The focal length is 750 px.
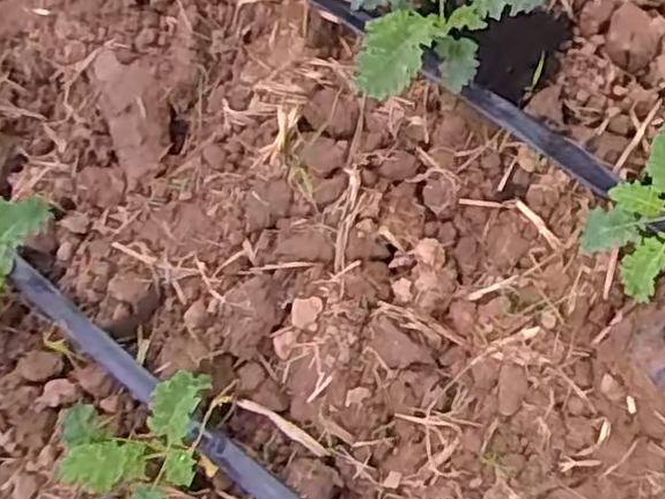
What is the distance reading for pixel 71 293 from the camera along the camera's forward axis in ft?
2.366

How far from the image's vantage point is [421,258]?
62.9cm

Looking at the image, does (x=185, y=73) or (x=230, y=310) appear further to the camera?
(x=185, y=73)

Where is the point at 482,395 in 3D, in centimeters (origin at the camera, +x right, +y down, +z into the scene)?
(12.9, 12.5, 62.3)

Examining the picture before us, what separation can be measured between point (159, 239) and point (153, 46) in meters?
0.197

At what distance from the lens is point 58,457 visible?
683 mm

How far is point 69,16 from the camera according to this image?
2.582 ft

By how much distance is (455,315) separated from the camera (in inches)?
24.95

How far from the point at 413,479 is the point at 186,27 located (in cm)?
47.1

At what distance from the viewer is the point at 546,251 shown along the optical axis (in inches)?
24.47

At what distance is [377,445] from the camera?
641mm

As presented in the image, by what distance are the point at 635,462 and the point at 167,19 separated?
60.7 cm

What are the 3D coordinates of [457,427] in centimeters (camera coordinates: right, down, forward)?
(10.7, 15.2, 62.3)

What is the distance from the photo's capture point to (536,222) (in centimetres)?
63.0

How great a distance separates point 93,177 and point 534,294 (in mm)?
429

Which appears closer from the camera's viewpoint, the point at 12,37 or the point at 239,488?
the point at 239,488

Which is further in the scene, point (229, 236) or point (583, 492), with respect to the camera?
point (229, 236)

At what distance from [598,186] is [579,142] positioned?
4.2 cm

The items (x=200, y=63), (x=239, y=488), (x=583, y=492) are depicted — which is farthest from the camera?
(x=200, y=63)

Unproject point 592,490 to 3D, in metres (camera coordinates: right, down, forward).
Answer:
(0.213, 0.197, 0.582)

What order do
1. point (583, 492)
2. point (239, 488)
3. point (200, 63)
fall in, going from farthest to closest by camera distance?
1. point (200, 63)
2. point (239, 488)
3. point (583, 492)

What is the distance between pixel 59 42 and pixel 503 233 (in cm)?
47.5

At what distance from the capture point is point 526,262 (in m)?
0.626
